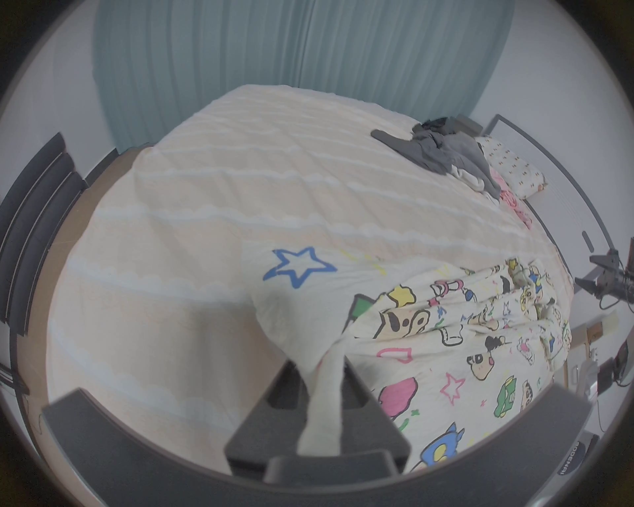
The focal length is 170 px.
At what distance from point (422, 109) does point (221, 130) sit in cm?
176.9

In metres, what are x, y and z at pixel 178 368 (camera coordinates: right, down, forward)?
(-0.087, 0.073, 0.076)

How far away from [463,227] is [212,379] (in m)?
0.35

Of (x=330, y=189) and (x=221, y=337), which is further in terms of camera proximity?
(x=330, y=189)

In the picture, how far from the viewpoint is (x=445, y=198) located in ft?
0.87

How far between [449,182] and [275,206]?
16.06 inches

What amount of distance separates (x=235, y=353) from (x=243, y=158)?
9.17 inches

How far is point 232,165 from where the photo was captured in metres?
0.20

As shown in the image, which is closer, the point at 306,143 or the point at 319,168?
the point at 319,168

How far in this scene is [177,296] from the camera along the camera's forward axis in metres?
0.10

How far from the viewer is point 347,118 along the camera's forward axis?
0.43 m

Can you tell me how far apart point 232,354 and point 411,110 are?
6.212 ft

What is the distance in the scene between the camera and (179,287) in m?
0.11

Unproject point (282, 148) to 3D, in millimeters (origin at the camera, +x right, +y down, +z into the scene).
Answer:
(-53, -166, 241)

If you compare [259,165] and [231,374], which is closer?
[231,374]

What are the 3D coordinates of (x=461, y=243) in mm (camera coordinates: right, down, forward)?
(207, -15, 199)

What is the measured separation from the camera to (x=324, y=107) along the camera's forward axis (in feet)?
1.52

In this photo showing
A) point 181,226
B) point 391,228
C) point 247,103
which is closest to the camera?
point 181,226

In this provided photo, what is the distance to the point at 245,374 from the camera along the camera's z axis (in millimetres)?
85

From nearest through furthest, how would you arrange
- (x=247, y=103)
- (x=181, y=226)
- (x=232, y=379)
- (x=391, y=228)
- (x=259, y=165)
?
1. (x=232, y=379)
2. (x=181, y=226)
3. (x=391, y=228)
4. (x=259, y=165)
5. (x=247, y=103)

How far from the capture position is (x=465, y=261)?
17.8 cm

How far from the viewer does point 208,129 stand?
0.866 ft

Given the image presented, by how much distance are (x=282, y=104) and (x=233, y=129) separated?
0.28 meters
